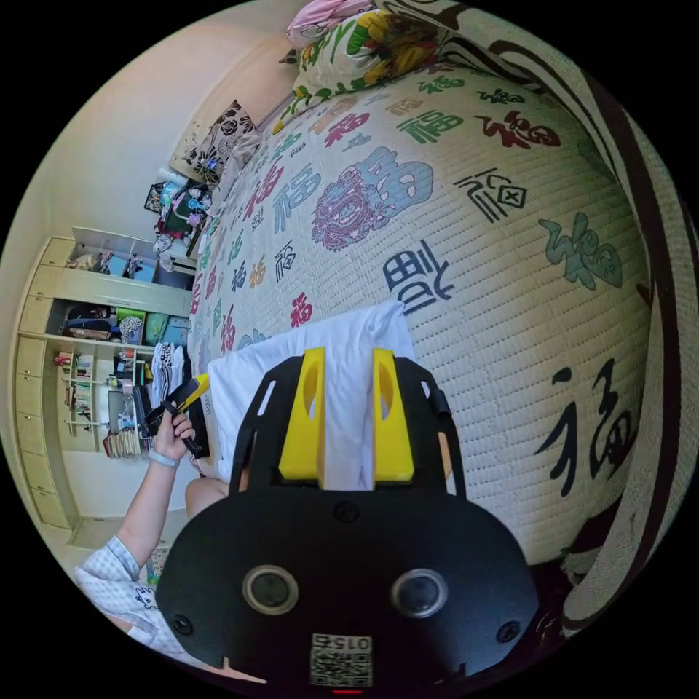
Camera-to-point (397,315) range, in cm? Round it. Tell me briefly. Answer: 20 cm, roughly.
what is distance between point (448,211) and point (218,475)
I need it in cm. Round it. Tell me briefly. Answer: Around 85 cm, point to point.
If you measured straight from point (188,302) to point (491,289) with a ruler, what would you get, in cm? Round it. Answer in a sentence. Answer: The distance is about 323 cm.
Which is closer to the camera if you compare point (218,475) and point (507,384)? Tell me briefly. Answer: Point (507,384).
